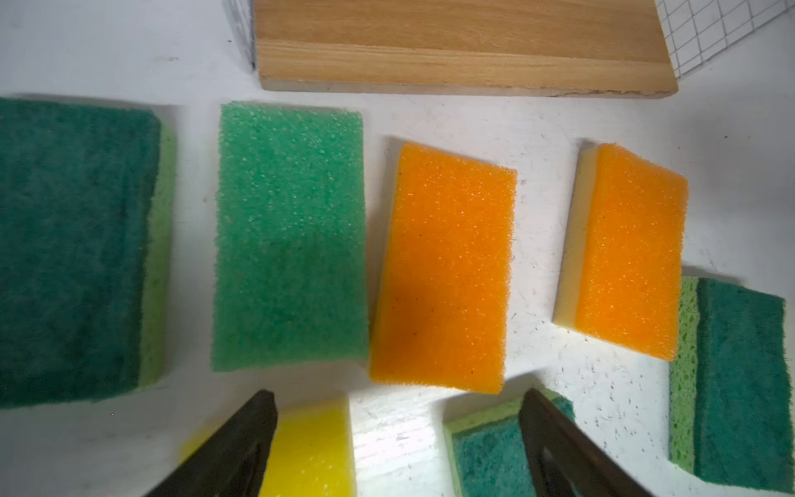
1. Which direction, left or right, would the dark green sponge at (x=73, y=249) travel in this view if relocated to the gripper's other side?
Right.
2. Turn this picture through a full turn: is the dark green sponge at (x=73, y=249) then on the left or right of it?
Left.
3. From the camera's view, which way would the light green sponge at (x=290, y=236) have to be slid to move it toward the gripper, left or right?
Right.
